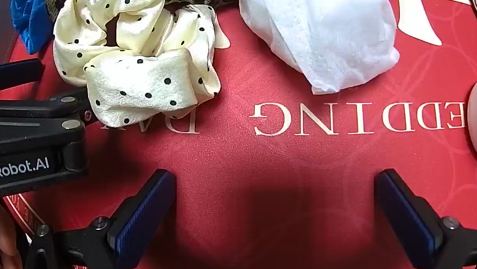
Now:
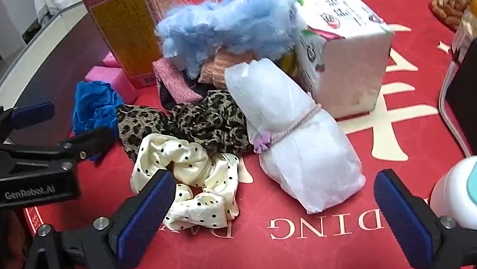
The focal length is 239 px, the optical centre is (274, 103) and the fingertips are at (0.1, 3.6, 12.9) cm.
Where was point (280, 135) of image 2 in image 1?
out of view
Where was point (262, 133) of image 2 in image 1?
out of view
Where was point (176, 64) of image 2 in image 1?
out of view
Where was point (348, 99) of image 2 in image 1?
out of view
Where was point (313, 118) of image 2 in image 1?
out of view
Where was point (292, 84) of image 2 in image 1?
out of view
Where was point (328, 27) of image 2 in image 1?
out of view
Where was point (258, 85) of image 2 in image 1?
out of view
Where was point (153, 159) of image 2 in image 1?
[83, 18]
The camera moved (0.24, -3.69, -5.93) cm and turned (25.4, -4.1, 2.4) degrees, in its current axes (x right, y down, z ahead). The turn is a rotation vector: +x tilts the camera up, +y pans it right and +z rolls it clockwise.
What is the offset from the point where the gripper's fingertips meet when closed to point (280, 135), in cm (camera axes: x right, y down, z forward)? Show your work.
Same point in image 1: out of view, so can't triangulate
Estimated depth ≈ 15.6 cm
Right of the camera = (x - centre x) · depth / focal length = (280 - 274) · 15.6 / 239 = 0.4 cm
Down from the camera = (y - centre y) · depth / focal length = (135 - 103) · 15.6 / 239 = 2.1 cm
From the fingertips = (right, down, depth) - fingertips = (0.4, 2.1, 15.6) - (0.1, 3.6, 12.9) = (0.3, -1.5, 2.7) cm
If I closed now, would that point be between the fingertips? no
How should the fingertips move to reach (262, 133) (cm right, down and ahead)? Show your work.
Same point in image 1: out of view, so can't triangulate
Estimated depth ≈ 16.2 cm
Right of the camera = (x - centre x) · depth / focal length = (262 - 274) · 16.2 / 239 = -0.8 cm
Down from the camera = (y - centre y) · depth / focal length = (133 - 103) · 16.2 / 239 = 2.0 cm
From the fingertips = (right, down, depth) - fingertips = (-0.8, 2.0, 16.2) - (0.1, 3.6, 12.9) = (-0.9, -1.6, 3.3) cm
If I closed now, would that point be between the fingertips? no
